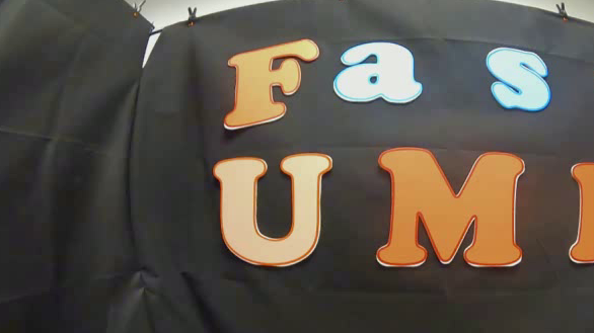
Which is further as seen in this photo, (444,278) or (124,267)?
(124,267)

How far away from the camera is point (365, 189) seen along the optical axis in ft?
2.292

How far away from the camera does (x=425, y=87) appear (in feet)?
2.397

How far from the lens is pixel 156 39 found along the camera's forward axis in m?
1.101

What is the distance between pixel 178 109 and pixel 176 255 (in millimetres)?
480

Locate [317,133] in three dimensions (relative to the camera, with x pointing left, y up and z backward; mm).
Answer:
(-48, 92, -770)

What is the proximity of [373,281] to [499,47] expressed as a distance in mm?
799

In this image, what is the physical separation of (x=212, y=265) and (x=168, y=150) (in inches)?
15.62

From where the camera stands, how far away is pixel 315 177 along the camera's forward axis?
0.738 m

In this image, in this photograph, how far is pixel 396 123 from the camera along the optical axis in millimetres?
721

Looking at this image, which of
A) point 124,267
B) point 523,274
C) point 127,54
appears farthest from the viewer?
point 127,54

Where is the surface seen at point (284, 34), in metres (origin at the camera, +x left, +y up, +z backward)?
(0.054, 0.465, -0.918)

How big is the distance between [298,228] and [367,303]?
25.0 centimetres

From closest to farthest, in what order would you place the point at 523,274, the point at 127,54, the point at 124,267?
1. the point at 523,274
2. the point at 124,267
3. the point at 127,54

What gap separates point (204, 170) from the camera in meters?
0.842

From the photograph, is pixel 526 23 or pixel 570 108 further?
pixel 526 23

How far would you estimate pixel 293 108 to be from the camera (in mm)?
812

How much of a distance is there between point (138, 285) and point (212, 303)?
21.4cm

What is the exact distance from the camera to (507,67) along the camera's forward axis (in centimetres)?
69.0

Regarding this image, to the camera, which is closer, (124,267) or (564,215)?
(564,215)

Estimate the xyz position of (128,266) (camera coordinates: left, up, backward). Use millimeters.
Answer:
(462, -270, -735)

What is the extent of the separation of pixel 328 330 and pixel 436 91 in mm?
704

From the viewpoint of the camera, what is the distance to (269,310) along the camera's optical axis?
69.5cm
